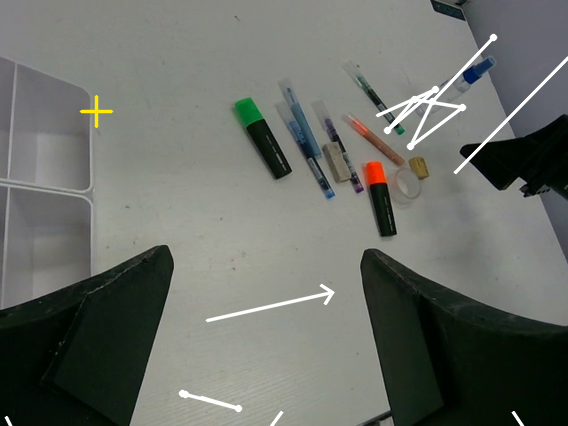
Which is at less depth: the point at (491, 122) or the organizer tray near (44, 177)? the organizer tray near (44, 177)
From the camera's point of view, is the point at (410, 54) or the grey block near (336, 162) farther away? the point at (410, 54)
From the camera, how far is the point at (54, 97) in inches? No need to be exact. 11 inches
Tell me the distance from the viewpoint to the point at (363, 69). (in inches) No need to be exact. 22 inches
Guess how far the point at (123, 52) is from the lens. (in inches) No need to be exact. 15 inches
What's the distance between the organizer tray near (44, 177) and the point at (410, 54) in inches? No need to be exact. 24 inches
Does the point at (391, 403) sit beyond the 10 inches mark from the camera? nope
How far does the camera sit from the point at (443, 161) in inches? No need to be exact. 23 inches
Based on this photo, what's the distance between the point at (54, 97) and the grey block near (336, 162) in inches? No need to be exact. 13 inches
